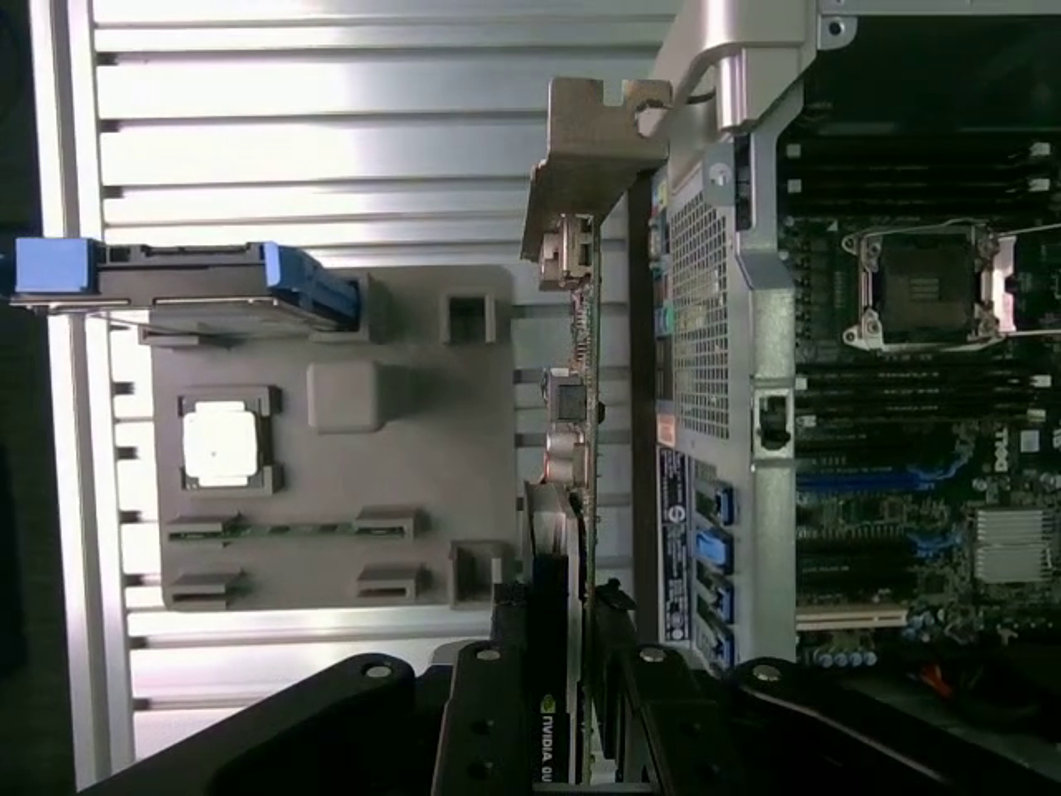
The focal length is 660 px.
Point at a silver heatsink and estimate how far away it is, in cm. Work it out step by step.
Location: (1015, 538)
Edge pixels: (1015, 509), (1015, 582)
Span in the image = 582 - 509 = 73 px
Actual span ≈ 4.6 cm
Depth = focal length × actual span / span in the image = 660 × 4.6 / 73 = 41.6 cm
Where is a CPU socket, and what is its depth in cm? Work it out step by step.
Location: (922, 299)
Edge pixels: (918, 228), (921, 349)
Span in the image = √((921 - 918)² + (349 - 228)²) = 121 px
Actual span ≈ 7.3 cm
Depth = focal length × actual span / span in the image = 660 × 7.3 / 121 = 39.8 cm
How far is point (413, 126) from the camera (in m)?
0.400
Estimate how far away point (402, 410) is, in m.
0.395
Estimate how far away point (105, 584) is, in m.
0.405
